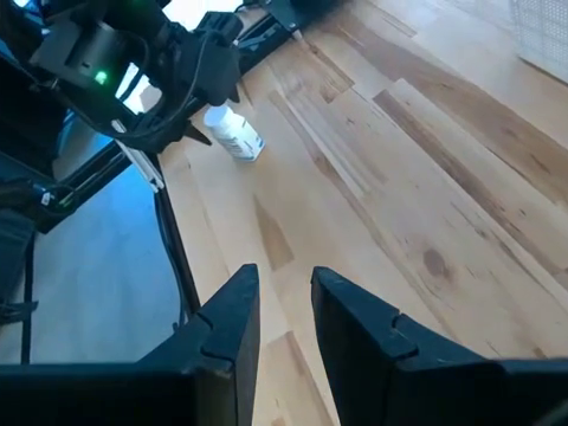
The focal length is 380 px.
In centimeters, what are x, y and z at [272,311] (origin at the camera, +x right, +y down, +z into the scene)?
(-1.3, 10.9, 42.3)

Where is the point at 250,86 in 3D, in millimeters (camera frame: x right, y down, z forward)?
(-56, -205, 624)

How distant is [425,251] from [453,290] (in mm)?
45

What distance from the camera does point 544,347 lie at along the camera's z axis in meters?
0.308

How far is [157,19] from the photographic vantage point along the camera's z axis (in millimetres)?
351

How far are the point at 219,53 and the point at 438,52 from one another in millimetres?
279

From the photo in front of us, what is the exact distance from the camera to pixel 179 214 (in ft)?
1.850

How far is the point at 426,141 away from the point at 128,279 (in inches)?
65.78

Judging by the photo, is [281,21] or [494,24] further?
[281,21]

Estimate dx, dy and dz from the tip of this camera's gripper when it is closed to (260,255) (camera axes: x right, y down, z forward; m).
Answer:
(-0.031, 0.032, 0.355)

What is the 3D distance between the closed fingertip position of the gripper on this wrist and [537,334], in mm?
293

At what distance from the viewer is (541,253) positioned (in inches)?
13.31

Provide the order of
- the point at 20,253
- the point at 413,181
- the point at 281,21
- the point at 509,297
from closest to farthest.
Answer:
the point at 509,297 < the point at 413,181 < the point at 281,21 < the point at 20,253

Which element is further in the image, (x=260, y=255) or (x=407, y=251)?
(x=260, y=255)

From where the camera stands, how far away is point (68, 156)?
2624 mm

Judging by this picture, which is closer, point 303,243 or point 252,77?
point 303,243

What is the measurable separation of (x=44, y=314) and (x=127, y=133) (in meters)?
2.054

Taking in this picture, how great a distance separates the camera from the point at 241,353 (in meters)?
0.066

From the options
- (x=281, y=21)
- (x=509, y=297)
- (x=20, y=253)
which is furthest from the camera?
(x=20, y=253)

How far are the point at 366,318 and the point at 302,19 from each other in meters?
0.642

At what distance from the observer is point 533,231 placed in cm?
34.8

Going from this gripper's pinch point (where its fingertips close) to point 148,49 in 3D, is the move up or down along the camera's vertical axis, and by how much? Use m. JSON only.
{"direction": "up", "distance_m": 0.174}

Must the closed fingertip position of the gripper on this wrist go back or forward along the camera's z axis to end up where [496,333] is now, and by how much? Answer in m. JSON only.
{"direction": "forward", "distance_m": 0.216}

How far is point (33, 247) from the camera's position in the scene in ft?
7.636

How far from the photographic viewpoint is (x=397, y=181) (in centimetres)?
42.9

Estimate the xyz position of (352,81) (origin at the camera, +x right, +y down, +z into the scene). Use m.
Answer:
(0.091, -0.179, 0.528)

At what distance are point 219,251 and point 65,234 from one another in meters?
2.130
